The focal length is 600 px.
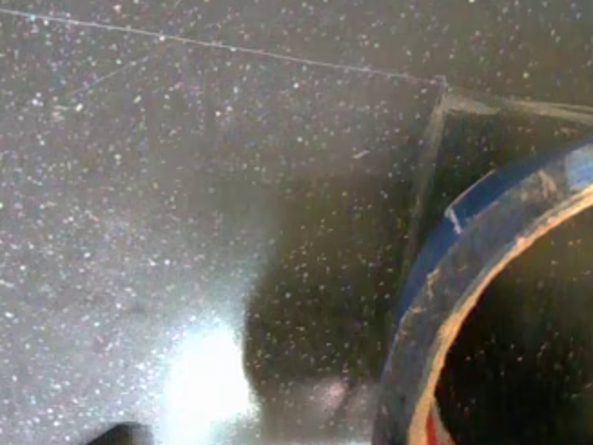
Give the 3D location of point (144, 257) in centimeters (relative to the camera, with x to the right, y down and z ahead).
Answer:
(-3.2, 0.8, 13.3)

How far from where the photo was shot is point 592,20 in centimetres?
10.8

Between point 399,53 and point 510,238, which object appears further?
point 399,53

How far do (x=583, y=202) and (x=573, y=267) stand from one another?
53 mm

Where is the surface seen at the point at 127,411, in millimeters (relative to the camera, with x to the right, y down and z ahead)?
(-37, 42, 136)

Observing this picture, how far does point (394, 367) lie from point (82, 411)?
95 mm

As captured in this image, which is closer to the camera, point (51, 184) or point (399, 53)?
point (399, 53)

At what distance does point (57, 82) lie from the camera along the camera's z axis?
136mm

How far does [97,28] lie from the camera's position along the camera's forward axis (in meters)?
0.133

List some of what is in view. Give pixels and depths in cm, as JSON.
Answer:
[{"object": "blue tape roll", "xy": [419, 373], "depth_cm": 6.7}]

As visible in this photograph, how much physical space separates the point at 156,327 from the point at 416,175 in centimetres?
6.5

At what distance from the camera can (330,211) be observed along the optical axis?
123mm

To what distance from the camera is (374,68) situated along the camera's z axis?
0.119 metres

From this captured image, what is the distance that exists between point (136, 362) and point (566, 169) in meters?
0.104

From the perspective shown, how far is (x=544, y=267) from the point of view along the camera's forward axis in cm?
11.0

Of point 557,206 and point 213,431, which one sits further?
point 213,431

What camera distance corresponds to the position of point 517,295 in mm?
112

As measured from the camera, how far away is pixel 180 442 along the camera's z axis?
0.133 metres
